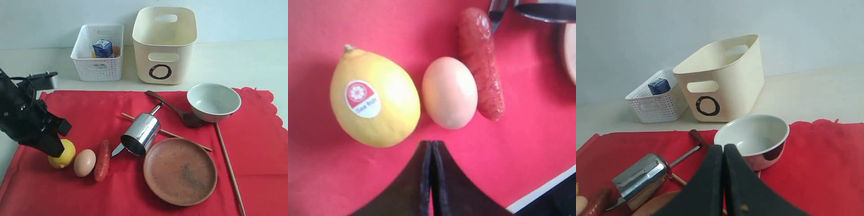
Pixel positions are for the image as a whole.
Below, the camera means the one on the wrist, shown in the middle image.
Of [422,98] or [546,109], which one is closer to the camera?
[422,98]

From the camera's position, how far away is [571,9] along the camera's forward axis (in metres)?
0.173

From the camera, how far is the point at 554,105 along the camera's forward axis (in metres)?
0.240

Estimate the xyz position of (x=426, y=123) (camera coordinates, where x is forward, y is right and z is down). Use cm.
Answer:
(19.4, -0.4, 2.3)

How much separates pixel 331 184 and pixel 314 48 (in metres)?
0.106

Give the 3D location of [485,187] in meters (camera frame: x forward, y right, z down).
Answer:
(0.235, 0.057, 0.094)

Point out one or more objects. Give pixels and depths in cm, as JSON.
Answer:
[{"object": "egg", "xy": [449, 91], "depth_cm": 15.4}, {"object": "lemon", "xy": [373, 99], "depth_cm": 12.4}]

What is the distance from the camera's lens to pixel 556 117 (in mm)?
246

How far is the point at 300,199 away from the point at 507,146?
7.59 inches

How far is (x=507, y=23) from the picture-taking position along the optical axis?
19.6 cm

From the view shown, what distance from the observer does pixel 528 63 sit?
0.215 m

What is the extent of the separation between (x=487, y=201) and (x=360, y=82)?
91mm

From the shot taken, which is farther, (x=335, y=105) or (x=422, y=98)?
(x=422, y=98)

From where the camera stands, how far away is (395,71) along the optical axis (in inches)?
5.42

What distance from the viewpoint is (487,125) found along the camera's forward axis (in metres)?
0.217

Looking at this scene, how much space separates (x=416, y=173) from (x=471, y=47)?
0.369ft

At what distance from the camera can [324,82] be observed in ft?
0.521

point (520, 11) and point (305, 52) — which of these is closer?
point (305, 52)
